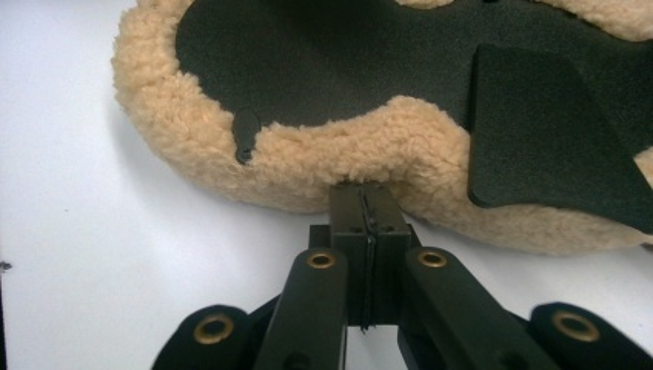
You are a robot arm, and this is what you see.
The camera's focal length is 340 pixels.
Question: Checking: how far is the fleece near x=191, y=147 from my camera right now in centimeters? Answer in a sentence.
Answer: The range from the camera to the fleece near x=191, y=147 is 8.7 centimetres.

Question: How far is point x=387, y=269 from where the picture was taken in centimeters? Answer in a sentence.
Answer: The range from the camera to point x=387, y=269 is 7.5 centimetres.

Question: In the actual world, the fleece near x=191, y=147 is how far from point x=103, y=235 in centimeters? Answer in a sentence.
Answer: A straight line from the fleece near x=191, y=147 to point x=103, y=235 would be 5.2 centimetres long.

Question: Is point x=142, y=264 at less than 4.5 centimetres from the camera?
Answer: No

